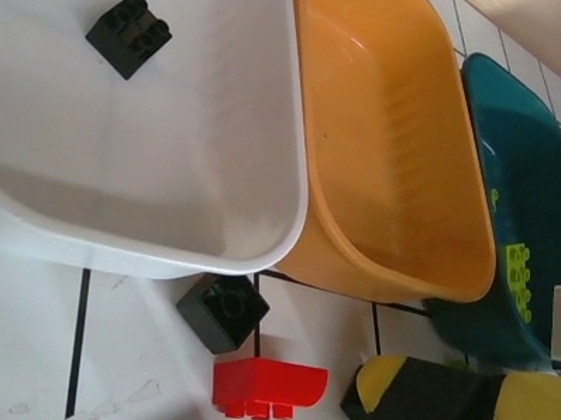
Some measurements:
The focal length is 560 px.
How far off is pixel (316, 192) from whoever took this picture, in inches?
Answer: About 10.5 in
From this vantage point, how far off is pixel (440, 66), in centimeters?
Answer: About 43.1 cm
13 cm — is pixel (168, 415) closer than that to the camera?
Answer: No
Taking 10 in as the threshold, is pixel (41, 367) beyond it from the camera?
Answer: No
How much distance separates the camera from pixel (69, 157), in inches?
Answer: About 9.9 in
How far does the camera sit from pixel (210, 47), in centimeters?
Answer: About 33.6 cm
